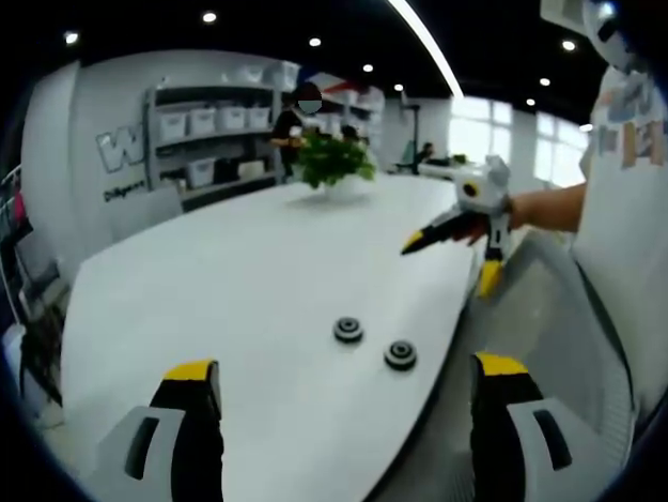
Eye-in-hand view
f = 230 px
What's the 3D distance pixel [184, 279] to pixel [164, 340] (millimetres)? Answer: 197 millimetres
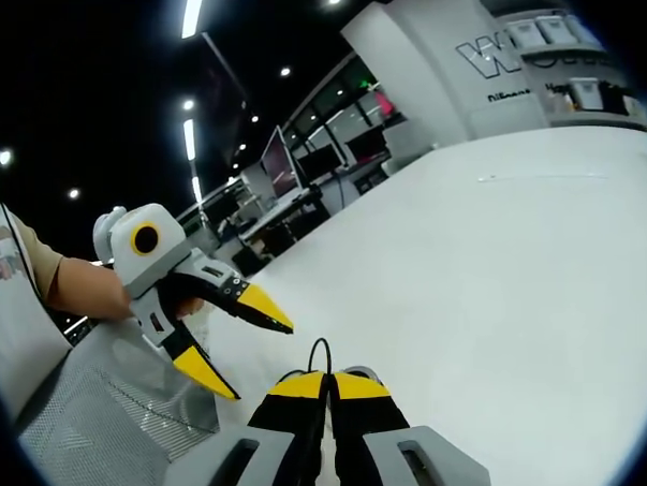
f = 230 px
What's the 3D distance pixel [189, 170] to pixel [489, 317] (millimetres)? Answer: 4218 millimetres
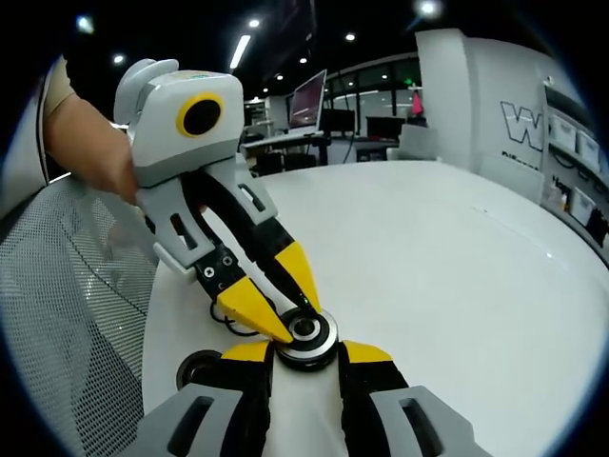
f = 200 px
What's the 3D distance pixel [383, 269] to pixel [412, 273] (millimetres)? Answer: 32 millimetres
